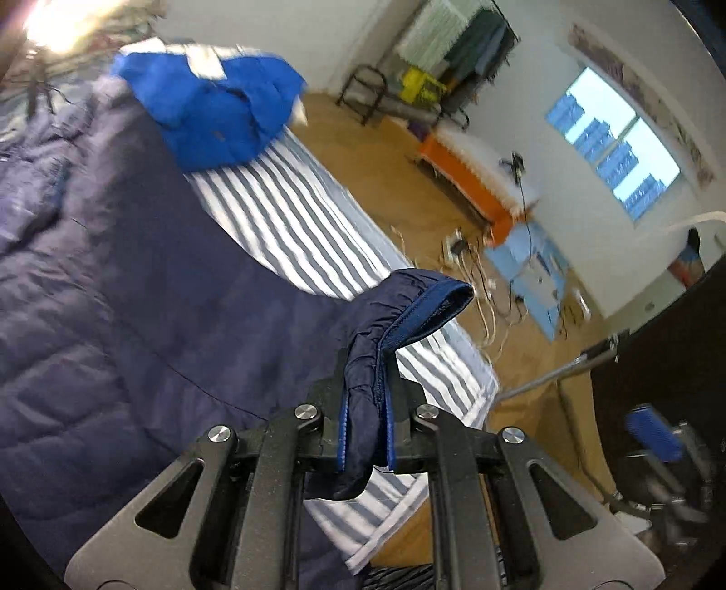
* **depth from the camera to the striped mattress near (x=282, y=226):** 0.308 m.
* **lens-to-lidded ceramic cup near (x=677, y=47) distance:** Not in view.
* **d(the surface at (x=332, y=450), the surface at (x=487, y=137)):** 3.060 m.
